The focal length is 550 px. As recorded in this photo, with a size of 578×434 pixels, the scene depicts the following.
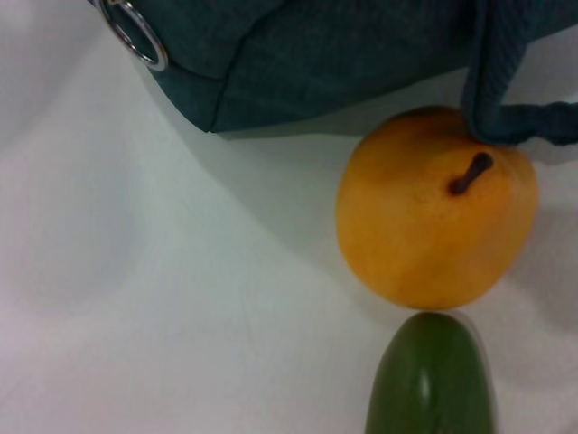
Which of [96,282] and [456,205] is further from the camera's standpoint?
[96,282]

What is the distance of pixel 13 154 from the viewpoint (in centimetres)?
28.2

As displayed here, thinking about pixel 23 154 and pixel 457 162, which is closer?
pixel 457 162

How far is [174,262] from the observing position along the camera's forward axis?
25.8 centimetres

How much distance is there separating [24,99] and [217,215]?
12.3cm

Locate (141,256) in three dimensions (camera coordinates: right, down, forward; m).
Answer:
(-0.073, 0.018, 0.262)

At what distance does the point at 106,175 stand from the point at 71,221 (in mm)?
28

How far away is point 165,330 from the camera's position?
254 millimetres

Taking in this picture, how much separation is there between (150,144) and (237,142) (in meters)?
0.044

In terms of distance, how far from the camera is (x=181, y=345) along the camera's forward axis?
25.1 cm

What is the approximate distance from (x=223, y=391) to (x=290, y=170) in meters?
0.104

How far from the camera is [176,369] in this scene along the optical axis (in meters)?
0.250

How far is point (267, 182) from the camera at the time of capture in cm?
25.6

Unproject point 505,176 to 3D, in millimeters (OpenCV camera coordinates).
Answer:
(71, -14, 185)

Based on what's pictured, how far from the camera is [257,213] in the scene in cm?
25.5

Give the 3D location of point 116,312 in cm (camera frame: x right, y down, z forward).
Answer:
(-8.4, 4.4, 25.9)

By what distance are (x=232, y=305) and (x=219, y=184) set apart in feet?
0.187

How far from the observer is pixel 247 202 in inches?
10.09

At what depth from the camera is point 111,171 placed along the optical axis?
10.72 inches
